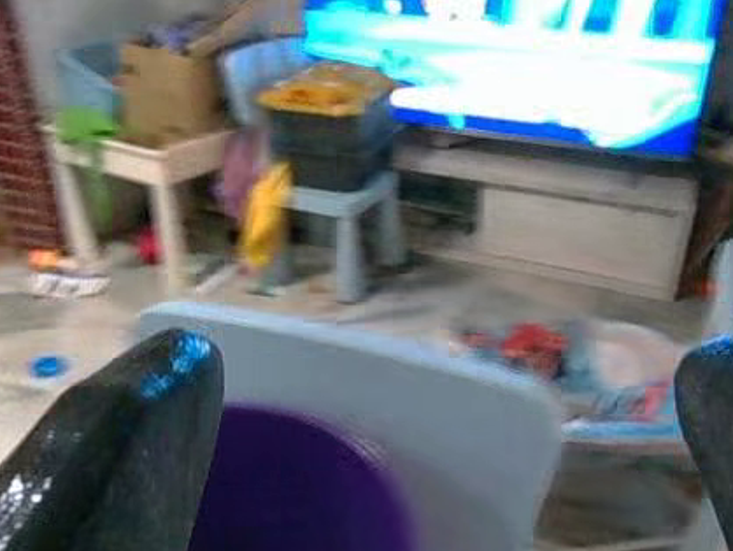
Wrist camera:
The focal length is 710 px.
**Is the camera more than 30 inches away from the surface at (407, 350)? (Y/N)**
N.

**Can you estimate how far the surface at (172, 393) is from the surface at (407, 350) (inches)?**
Around 18.7 inches.

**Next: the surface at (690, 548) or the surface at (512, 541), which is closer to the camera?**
The nearer one is the surface at (512, 541).

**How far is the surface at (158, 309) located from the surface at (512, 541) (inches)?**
About 13.8 inches.

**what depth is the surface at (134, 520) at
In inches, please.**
It's 2.7 inches away.

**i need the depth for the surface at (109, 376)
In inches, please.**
Somewhere near 3.2 inches.

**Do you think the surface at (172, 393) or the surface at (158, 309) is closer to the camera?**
The surface at (172, 393) is closer.

